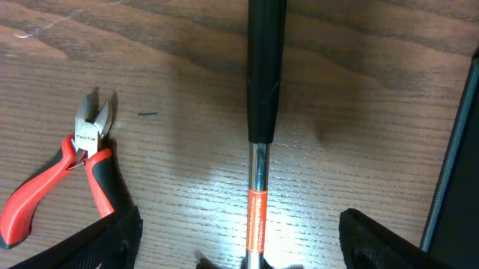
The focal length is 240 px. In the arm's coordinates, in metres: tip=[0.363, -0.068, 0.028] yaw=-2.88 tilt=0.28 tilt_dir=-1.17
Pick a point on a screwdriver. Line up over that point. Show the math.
Screwdriver: pixel (263, 96)
Spot straight below the gripper: (242, 183)
Gap right in the image ≈ 0.010 m
Gap up in the image ≈ 0.047 m
Image right, in the arm's axes = (cos(yaw), sin(yaw)) = (cos(-2.88), sin(-2.88)) = (-0.966, -0.259)
Image up, in the arm's axes = (-sin(yaw), cos(yaw)) = (0.259, -0.966)
Move = gap right · image right + gap up · image up = 0.010 · (-0.966, -0.259) + 0.047 · (0.259, -0.966) = (0.003, -0.048) m
Target = tip + move = (0.363, -0.068) + (0.003, -0.048) = (0.366, -0.116) m
Distance to move = √(0.003² + (-0.048)²) = 0.048 m
Lined up before moving (within 0.02 m)? 0.048 ≥ 0.02, so no
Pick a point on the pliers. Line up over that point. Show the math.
Pliers: pixel (80, 152)
Spot straight below the gripper: (242, 183)
Gap right in the image ≈ -0.086 m
Gap up in the image ≈ 0.017 m
Image right, in the arm's axes = (cos(yaw), sin(yaw)) = (cos(-2.88), sin(-2.88)) = (-0.966, -0.259)
Image up, in the arm's axes = (-sin(yaw), cos(yaw)) = (0.259, -0.966)
Move = gap right · image right + gap up · image up = -0.086 · (-0.966, -0.259) + 0.017 · (0.259, -0.966) = (0.087, 0.006) m
Target = tip + move = (0.363, -0.068) + (0.087, 0.006) = (0.450, -0.062) m
Distance to move = √(0.087² + 0.006²) = 0.087 m
Lined up before moving (within 0.02 m)? 0.087 ≥ 0.02, so no
